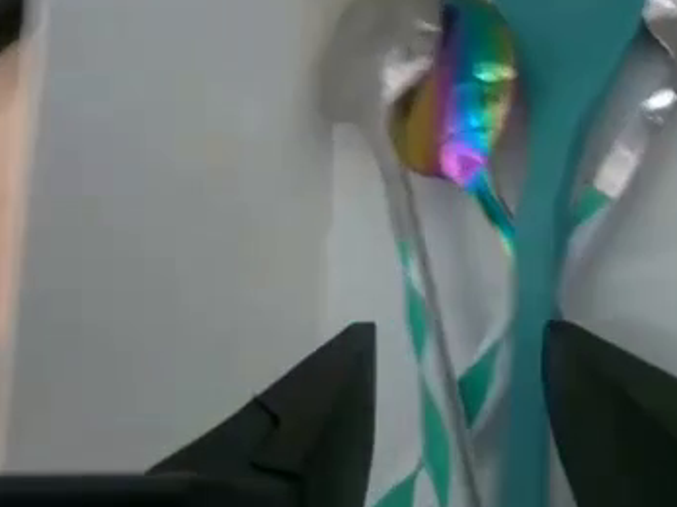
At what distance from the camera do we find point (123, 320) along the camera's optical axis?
0.118 meters

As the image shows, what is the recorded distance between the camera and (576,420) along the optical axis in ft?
0.286

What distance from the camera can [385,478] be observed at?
0.148m

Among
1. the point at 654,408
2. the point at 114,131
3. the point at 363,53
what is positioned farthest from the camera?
the point at 363,53

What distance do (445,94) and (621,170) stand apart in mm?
38

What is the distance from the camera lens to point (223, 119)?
0.135 m

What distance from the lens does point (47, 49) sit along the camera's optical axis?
108 mm

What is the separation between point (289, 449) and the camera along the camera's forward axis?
2.49 inches

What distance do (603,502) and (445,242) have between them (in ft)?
0.234

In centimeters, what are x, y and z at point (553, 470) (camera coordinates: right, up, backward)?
(4.0, -4.1, -11.6)

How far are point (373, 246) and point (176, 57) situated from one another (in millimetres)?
62

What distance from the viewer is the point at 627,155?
0.116 metres

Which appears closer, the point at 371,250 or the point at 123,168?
the point at 123,168

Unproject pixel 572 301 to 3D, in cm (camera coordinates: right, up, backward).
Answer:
(4.8, -1.0, -12.6)

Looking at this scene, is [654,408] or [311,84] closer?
[654,408]

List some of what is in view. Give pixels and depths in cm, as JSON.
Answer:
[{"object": "metal spoon", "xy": [393, 59], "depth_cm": 13.4}, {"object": "teal spoon", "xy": [562, 116], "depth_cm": 11.9}]

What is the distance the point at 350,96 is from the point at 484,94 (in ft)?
0.114

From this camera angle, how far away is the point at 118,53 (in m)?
0.117
